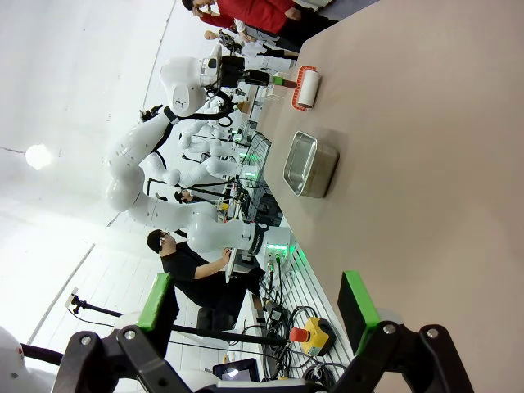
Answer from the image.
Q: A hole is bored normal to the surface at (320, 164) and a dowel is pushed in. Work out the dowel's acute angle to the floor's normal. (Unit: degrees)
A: 77°
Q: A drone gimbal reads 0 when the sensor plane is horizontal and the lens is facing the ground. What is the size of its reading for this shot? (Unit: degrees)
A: 77°
